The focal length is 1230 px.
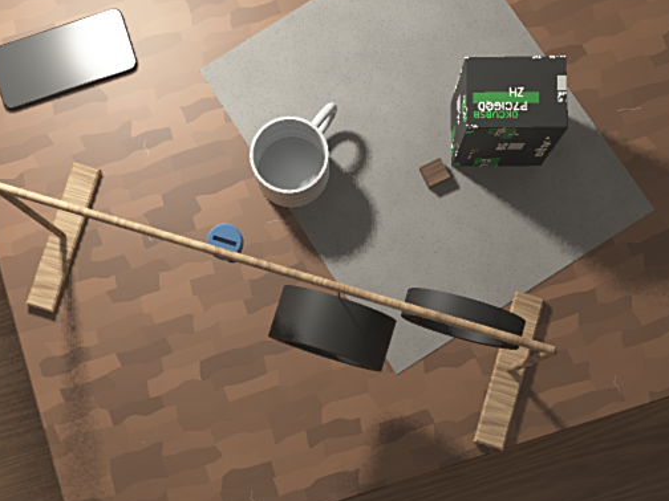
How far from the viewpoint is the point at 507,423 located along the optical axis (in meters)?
1.25

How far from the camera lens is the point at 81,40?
1317 mm

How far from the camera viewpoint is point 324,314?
3.512 ft

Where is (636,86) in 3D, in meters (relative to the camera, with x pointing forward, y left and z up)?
(1.313, -0.318, 0.173)

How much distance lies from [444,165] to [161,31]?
1.117 ft

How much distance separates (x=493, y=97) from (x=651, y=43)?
26.9cm

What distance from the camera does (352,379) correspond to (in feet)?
4.16

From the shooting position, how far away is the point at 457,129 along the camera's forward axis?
4.049 feet

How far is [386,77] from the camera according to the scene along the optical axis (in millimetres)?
1315

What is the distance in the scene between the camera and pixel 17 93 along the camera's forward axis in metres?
1.31

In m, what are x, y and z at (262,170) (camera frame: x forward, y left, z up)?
(1.297, 0.077, 0.085)

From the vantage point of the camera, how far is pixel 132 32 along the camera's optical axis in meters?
1.33

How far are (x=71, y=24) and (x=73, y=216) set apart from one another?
215mm

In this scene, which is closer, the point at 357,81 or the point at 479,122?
the point at 479,122

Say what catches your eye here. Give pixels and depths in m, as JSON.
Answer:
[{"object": "block", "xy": [434, 172], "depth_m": 1.284}, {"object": "box", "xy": [509, 110], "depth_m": 1.143}]

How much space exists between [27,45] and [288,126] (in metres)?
0.31
